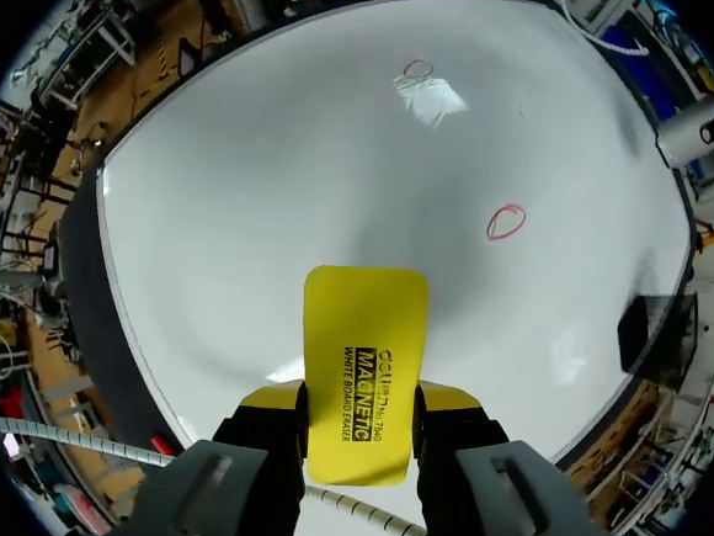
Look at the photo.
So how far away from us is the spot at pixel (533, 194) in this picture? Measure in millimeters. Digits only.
181

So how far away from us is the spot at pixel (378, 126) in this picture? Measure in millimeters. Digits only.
188

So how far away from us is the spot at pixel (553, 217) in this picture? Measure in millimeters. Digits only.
179

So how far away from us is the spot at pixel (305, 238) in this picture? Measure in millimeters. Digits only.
183

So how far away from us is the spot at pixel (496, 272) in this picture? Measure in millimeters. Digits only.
178

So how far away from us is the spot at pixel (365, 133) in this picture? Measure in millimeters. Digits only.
187

